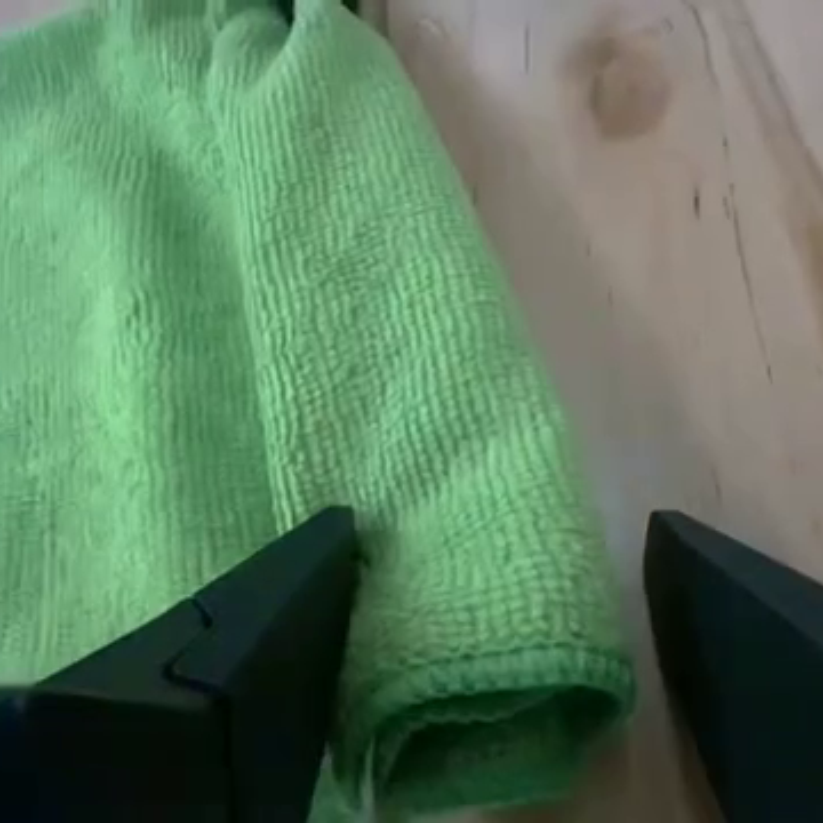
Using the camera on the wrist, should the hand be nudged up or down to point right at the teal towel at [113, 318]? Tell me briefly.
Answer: Needs to go up.
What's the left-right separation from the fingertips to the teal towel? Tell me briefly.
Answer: 3.0 inches to the left, approximately.
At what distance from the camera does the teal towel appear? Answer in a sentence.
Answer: The teal towel sits about 5.7 inches away.
